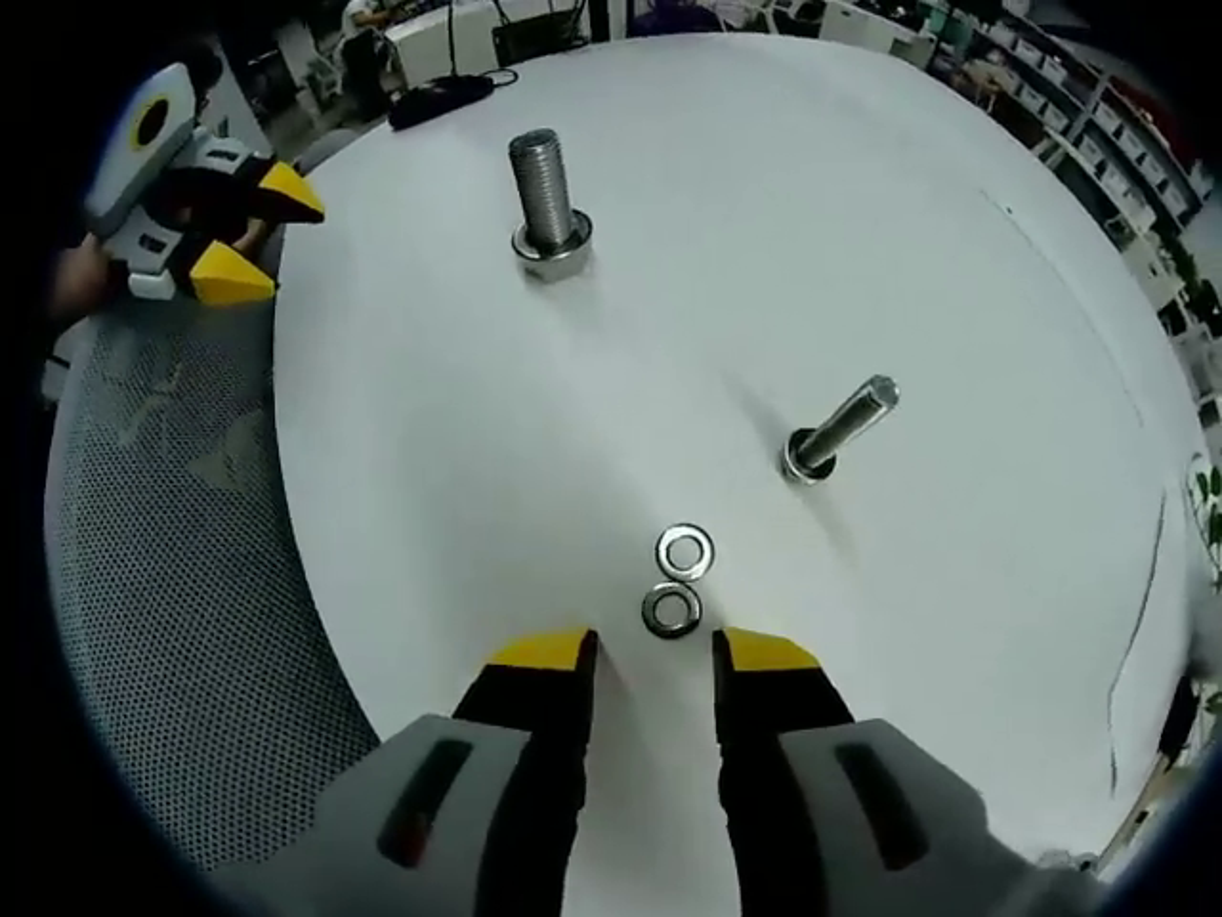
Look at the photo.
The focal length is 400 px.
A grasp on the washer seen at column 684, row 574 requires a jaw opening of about 2.0 cm.
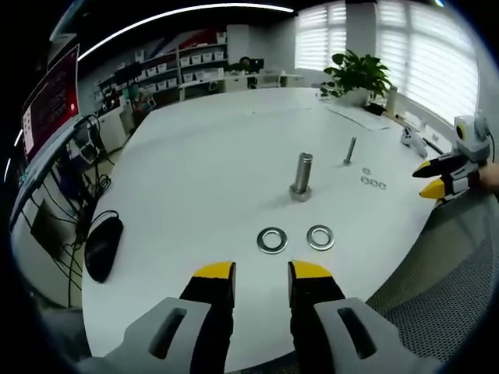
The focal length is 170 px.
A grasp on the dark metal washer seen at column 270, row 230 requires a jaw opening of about 3.5 cm.
